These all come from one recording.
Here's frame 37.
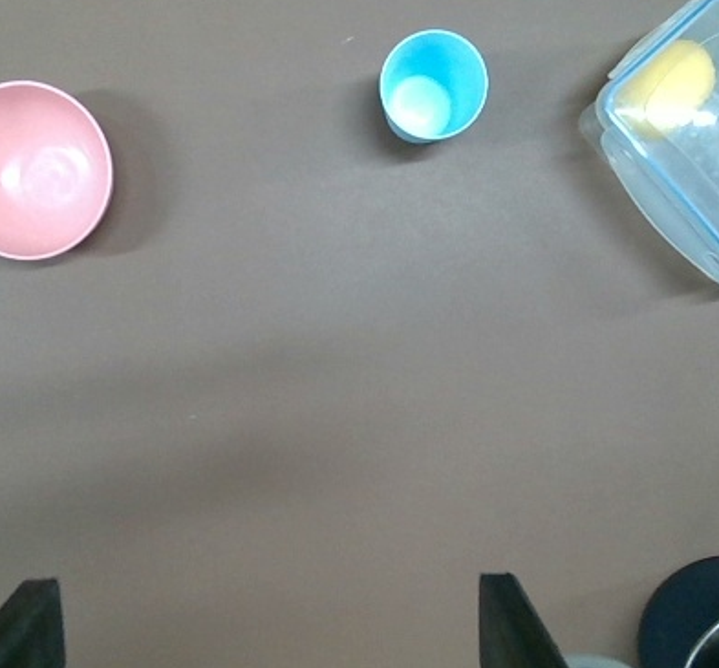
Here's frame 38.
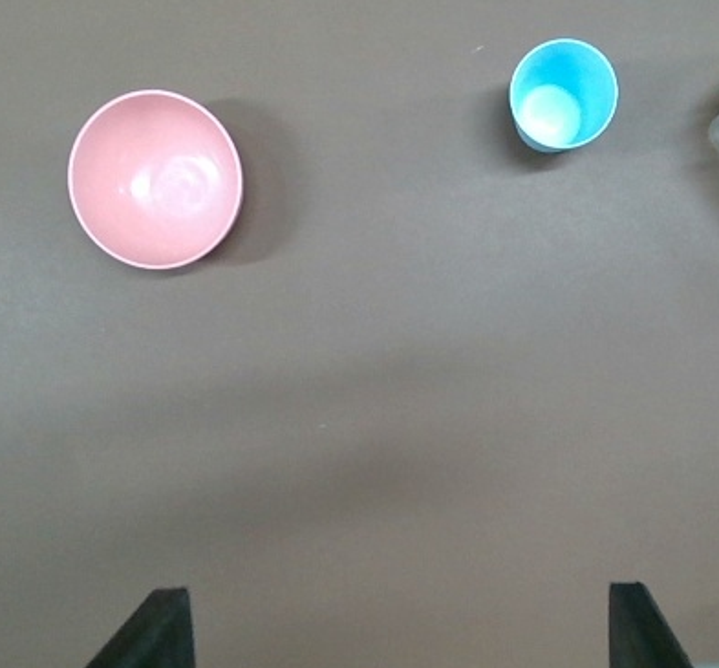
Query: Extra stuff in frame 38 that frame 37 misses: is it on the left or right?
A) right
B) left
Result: B)
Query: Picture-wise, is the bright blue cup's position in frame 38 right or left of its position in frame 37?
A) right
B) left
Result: A)
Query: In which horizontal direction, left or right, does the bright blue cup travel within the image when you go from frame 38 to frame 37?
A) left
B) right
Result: A)
